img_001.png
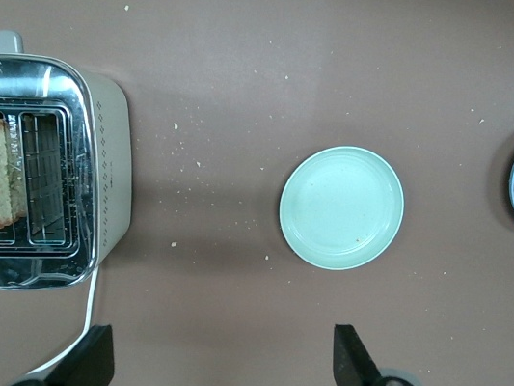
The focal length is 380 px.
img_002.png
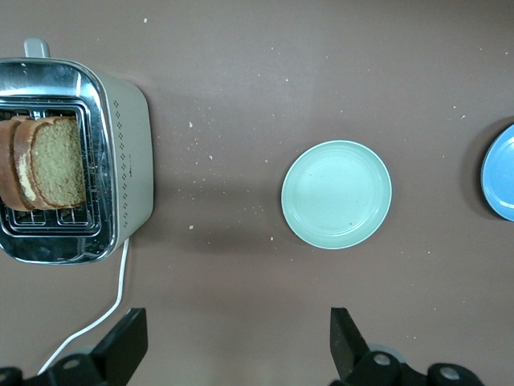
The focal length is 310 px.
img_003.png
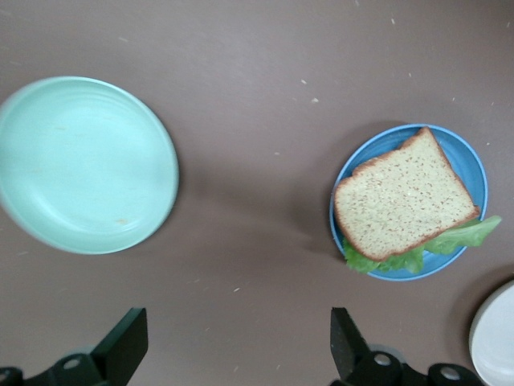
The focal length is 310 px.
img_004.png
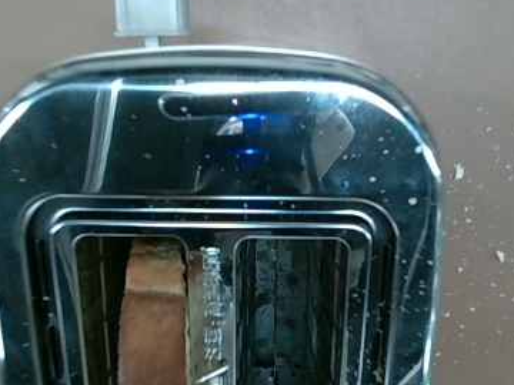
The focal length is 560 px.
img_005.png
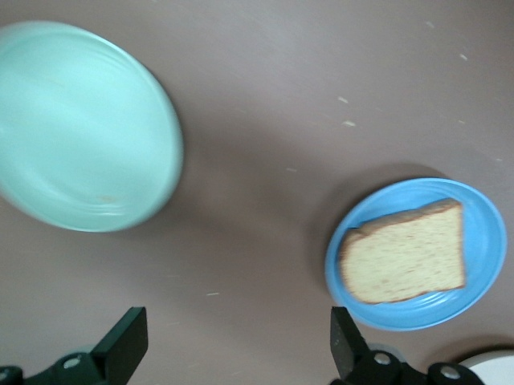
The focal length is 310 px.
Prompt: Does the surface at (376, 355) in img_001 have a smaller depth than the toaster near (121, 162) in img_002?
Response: nope

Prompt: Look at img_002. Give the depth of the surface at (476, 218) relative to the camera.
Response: 59.5 cm

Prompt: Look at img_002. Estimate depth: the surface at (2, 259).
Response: 58.0 cm

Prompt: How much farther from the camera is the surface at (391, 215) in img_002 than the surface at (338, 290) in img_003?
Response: 16.8 cm

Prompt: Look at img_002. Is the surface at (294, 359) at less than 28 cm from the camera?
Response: nope

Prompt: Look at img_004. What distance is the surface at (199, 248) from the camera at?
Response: 17.5 cm

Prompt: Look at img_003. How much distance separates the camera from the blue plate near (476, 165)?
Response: 36.1 cm

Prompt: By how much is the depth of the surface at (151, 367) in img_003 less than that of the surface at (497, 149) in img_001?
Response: 18.0 cm

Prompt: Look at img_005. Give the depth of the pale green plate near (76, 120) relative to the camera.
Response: 29.9 cm

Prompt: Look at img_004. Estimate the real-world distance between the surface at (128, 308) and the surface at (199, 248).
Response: 3.1 cm

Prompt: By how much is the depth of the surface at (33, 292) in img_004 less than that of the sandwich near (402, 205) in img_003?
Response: 16.0 cm

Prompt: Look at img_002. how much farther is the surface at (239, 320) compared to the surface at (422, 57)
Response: 9.8 cm

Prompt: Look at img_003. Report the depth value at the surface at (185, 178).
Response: 37.3 cm

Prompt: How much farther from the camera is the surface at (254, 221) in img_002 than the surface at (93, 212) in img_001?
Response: 18.5 cm

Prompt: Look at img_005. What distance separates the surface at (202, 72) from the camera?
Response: 29.0 cm

